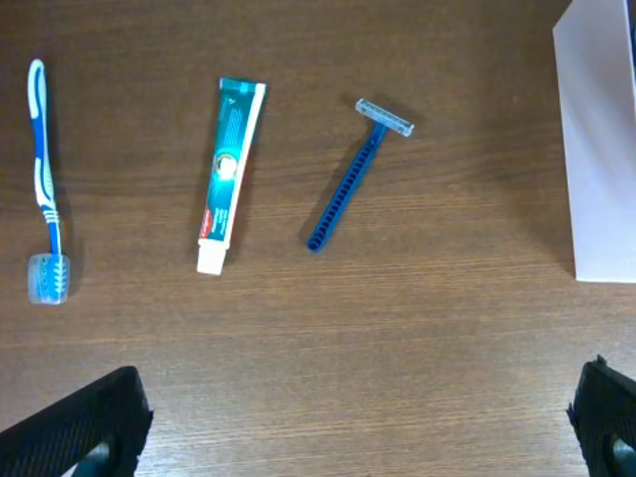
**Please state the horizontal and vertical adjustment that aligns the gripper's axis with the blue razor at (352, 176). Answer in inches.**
left 0.3, down 1.3

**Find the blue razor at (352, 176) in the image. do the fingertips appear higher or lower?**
lower

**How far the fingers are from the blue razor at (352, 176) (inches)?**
9.4

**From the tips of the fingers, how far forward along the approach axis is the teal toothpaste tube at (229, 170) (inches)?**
9.1

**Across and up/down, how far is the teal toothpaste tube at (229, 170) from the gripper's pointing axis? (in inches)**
left 3.7, down 1.1

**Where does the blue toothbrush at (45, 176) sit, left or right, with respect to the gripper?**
left

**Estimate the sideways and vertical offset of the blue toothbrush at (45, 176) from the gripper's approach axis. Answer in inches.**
left 9.4, down 1.4

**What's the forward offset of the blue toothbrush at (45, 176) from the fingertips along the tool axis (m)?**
0.242

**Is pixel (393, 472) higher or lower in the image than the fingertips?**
lower

